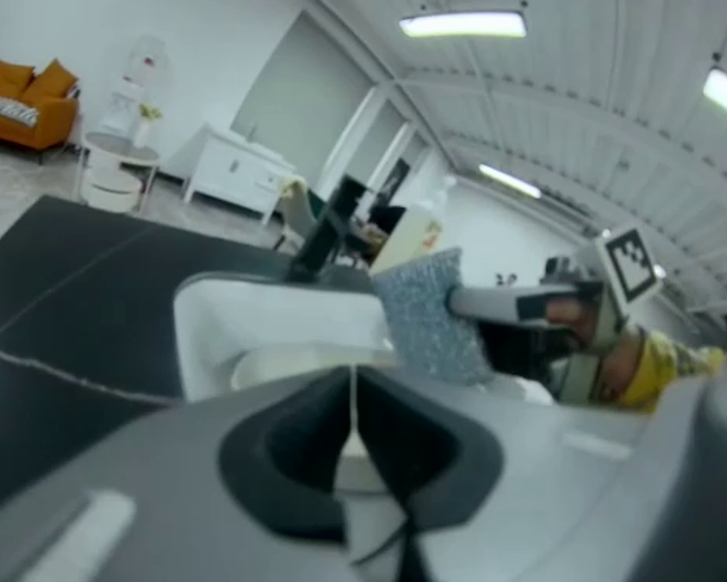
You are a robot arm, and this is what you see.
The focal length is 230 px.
Q1. Okay, how far behind point x=453, y=113 does point x=387, y=175 sit? Reply in plain English.
A1. About 0.91 m further away.

Q2. Distance from camera: which is greater, point x=347, y=316 or point x=532, y=64? Reply in plain English.
A2. Point x=532, y=64 is further away.

Q3. Work out which of point x=426, y=409 and point x=248, y=201 is closer to the camera. Reply in plain English.
A3. Point x=426, y=409 sits closer.

Q4. i need the depth for point x=506, y=225
Reply in plain English.
A4. I'd say 4.17 m.

Q5. Measure how far point x=453, y=113 and point x=506, y=225 are from each other. Reply in plain English.
A5. My estimate is 2.41 m.

